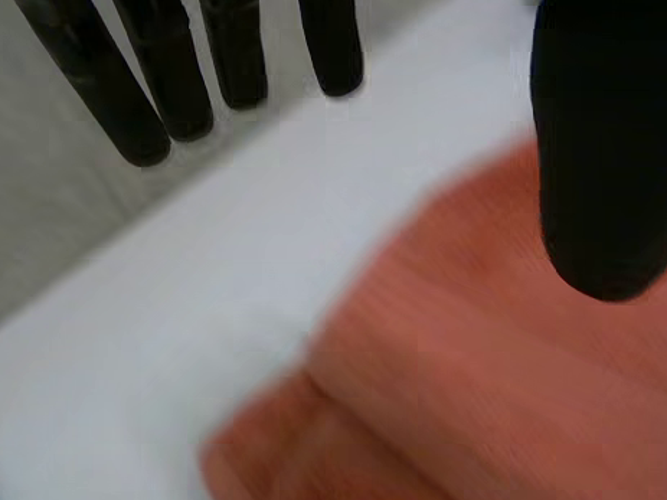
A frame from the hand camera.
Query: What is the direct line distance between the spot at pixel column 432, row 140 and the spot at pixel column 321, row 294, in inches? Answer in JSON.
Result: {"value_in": 6.6}
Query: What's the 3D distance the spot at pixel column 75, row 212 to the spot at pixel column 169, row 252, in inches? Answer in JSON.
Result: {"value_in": 6.4}
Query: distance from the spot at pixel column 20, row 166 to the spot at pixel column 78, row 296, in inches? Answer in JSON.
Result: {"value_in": 5.8}
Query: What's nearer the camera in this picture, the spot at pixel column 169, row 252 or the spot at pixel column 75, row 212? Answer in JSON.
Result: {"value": "spot at pixel column 169, row 252"}
